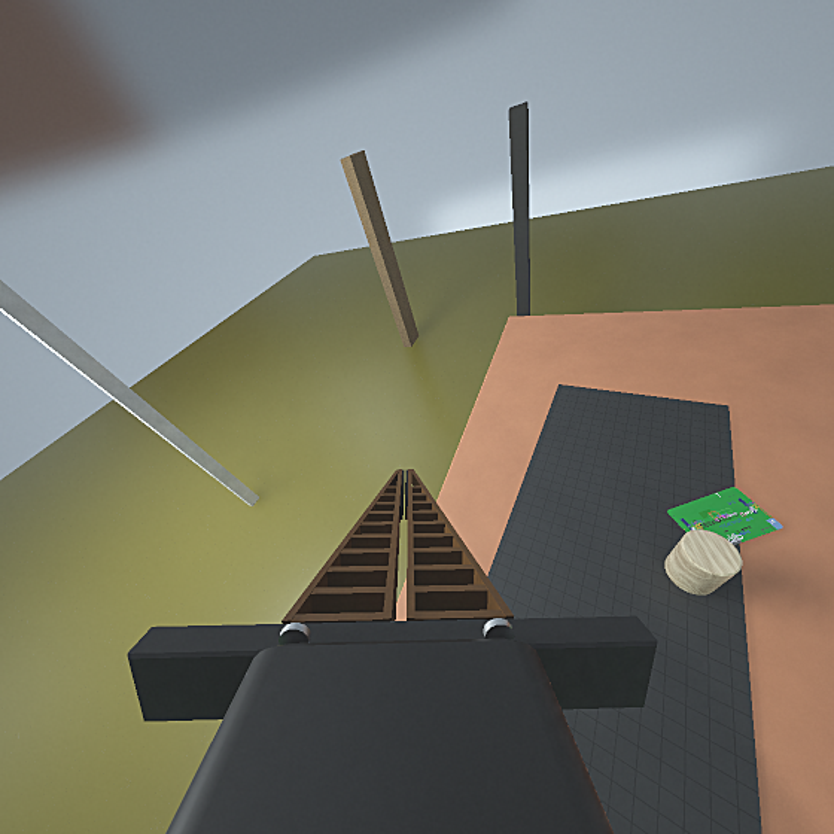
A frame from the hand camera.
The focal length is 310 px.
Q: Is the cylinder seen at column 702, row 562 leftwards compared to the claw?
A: no
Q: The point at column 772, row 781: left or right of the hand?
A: right
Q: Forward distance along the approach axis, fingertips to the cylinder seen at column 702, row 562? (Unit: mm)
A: 105 mm
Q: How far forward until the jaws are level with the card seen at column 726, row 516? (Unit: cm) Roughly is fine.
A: 17 cm
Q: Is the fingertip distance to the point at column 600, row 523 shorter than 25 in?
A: yes
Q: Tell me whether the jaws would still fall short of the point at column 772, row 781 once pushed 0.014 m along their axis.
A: yes
